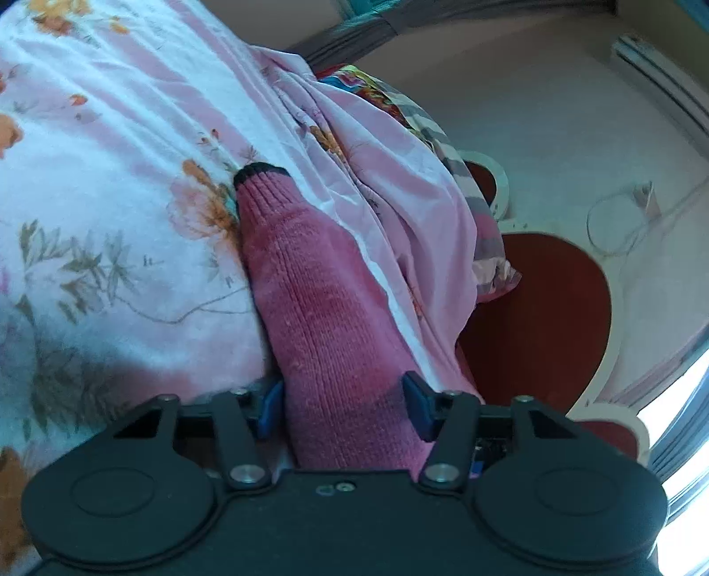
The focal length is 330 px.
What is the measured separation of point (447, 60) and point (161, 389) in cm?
204.4

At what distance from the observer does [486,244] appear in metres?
0.702

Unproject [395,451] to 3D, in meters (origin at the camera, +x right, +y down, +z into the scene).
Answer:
(0.019, 0.060, 0.119)

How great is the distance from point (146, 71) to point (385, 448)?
0.853ft

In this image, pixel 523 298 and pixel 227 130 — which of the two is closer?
pixel 227 130

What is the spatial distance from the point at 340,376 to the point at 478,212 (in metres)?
0.693

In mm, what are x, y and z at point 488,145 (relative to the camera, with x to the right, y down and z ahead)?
(610, -659, 1204)

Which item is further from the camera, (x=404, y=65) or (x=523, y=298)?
(x=404, y=65)

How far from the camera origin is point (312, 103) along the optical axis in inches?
21.44

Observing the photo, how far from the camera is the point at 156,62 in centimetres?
16.5

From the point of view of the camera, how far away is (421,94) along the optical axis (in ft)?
4.760

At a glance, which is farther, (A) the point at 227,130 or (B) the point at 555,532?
(A) the point at 227,130

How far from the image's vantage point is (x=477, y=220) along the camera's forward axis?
0.691 m

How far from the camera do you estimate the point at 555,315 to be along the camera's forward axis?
884 millimetres

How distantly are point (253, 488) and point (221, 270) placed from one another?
0.369ft

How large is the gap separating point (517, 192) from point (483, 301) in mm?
511

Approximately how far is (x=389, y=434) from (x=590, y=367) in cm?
100.3

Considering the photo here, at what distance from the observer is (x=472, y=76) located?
4.419 ft

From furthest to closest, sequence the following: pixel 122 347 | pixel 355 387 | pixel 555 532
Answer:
1. pixel 355 387
2. pixel 122 347
3. pixel 555 532

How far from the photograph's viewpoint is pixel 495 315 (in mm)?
973

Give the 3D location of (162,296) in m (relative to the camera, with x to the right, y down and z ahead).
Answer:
(-0.067, -0.001, 0.107)

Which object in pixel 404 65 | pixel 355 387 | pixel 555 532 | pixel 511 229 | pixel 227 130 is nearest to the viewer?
pixel 555 532

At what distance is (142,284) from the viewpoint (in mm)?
99
